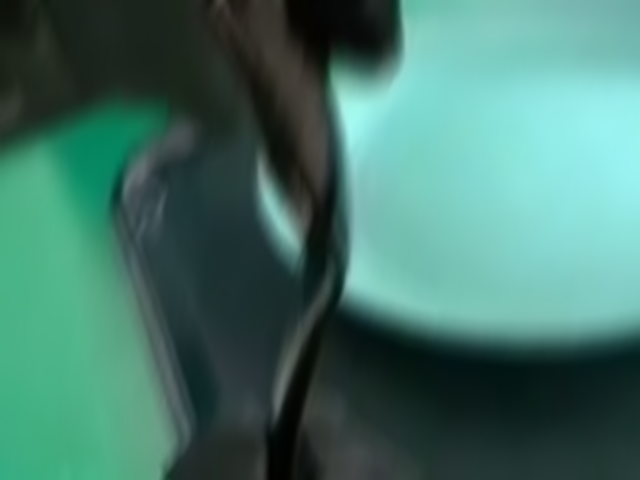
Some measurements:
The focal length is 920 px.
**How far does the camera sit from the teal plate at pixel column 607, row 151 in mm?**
436 mm

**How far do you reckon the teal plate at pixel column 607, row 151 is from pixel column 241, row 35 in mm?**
391 mm

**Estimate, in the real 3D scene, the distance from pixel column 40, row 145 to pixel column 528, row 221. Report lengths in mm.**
310 mm

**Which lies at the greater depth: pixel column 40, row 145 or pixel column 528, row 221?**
pixel column 40, row 145

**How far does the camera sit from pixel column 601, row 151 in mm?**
437 mm

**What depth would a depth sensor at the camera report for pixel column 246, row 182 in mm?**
491 mm

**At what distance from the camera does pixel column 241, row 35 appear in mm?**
70 mm

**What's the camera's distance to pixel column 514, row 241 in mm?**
411 mm

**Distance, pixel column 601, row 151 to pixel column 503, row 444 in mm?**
159 mm

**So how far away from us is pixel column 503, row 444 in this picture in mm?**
347 mm

